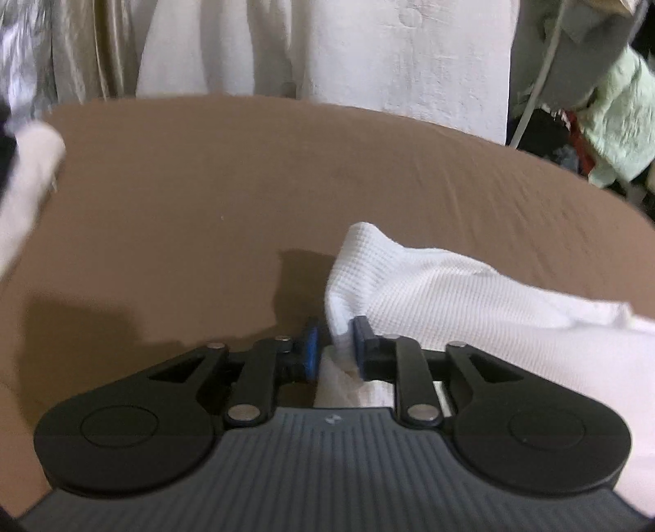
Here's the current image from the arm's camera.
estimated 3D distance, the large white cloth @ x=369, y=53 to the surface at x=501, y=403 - 56.1 cm
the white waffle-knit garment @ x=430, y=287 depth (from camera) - 18.0 cm
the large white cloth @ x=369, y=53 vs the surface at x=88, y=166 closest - The surface at x=88, y=166
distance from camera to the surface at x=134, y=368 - 14.3 cm
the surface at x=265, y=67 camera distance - 48.9 cm
